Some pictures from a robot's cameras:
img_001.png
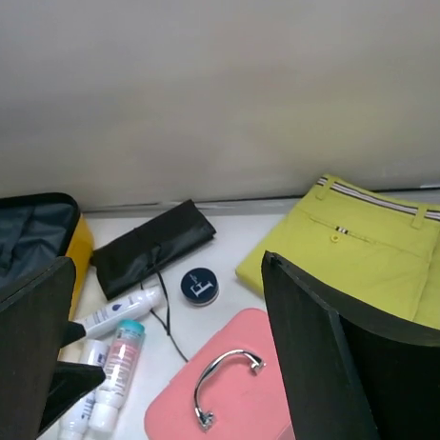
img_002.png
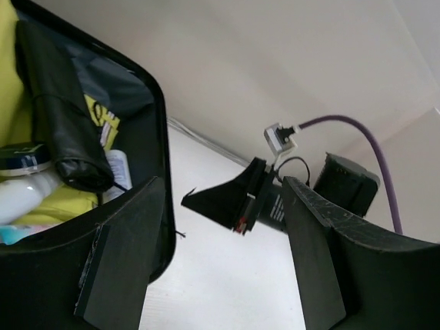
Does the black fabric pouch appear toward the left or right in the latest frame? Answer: left
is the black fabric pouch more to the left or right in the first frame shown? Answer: left
